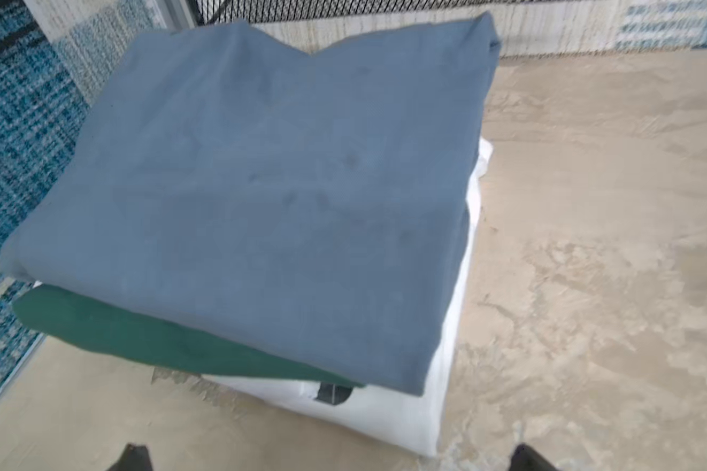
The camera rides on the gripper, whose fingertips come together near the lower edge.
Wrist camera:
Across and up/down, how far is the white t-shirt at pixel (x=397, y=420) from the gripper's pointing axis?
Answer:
2.9 cm to the right / 3.8 cm down
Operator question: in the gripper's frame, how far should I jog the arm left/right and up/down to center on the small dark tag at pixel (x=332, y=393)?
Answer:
0.2 cm to the right / 3.2 cm down
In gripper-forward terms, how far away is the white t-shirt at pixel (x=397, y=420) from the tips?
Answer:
4.4 cm
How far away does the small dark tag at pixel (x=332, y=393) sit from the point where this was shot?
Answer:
15.5 cm
